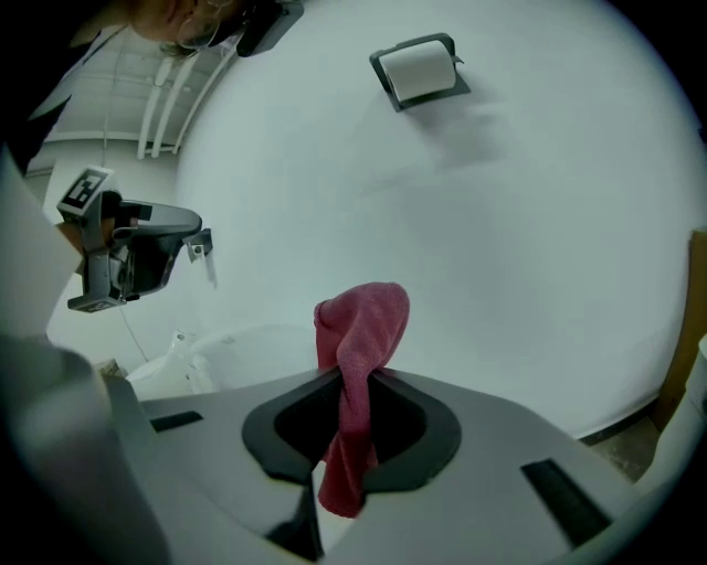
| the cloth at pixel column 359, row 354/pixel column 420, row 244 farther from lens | pixel column 420, row 244 |
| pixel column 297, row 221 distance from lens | 0.41 meters |
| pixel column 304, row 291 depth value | 0.45 meters |
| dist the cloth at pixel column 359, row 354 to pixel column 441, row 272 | 0.25 meters |
